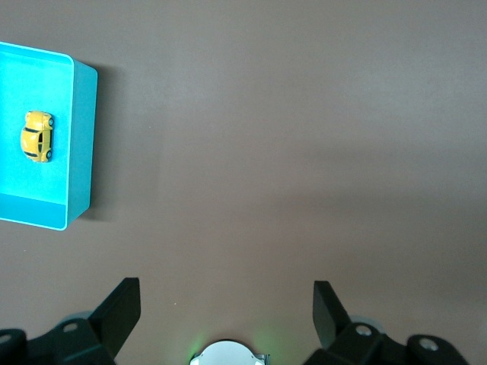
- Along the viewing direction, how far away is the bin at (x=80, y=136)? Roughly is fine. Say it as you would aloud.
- fifty-six centimetres
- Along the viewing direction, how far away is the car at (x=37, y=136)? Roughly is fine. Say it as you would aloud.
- fifty-nine centimetres
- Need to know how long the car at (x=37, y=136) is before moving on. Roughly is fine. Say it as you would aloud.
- ten centimetres
